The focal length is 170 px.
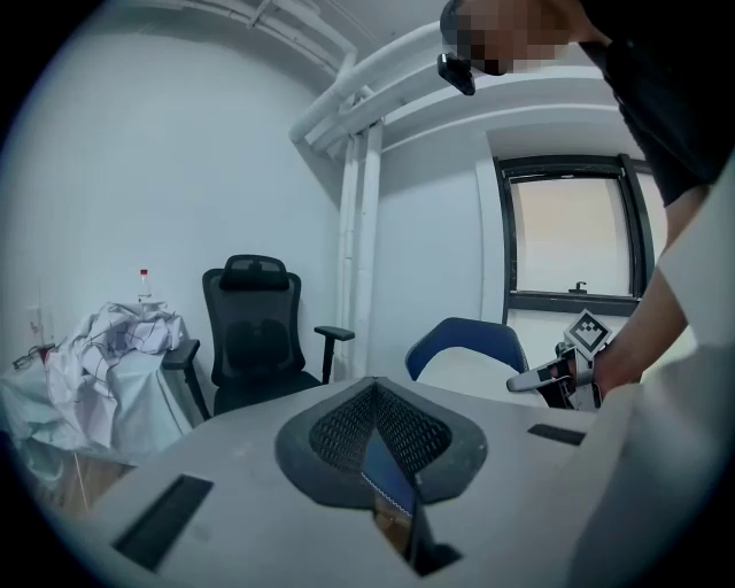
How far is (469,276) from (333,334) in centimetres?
66.4

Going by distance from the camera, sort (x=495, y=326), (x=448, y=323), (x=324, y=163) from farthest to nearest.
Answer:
(x=324, y=163) > (x=448, y=323) > (x=495, y=326)

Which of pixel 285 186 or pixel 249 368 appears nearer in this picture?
pixel 249 368

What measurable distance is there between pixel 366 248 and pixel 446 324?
53.3 centimetres

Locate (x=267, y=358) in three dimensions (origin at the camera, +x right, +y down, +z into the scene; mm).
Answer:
(-521, 333, 776)

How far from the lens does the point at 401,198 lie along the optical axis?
38.61 inches

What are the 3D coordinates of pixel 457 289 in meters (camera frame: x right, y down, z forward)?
(0.422, -0.017, 0.784)

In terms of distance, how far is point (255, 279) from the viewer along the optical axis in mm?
775

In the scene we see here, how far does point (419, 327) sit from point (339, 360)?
1.672ft

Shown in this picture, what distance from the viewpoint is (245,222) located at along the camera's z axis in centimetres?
78.9

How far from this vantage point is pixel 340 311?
1.000 meters

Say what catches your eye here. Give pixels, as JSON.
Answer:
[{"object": "cushion", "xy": [472, 370]}]

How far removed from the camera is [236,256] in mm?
695

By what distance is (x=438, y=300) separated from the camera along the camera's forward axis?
2.784 feet

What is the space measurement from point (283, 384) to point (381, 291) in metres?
0.751

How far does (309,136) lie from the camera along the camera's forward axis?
998mm

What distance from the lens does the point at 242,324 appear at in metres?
0.719

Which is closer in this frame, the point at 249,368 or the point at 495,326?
the point at 495,326
